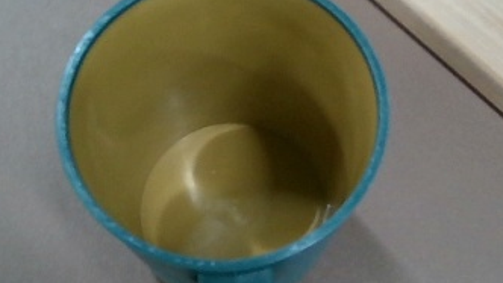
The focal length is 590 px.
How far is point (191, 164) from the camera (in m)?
0.219
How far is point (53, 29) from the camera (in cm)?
26.7
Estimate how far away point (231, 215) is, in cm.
22.1
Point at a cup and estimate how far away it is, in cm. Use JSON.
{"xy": [221, 118], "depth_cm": 21.6}
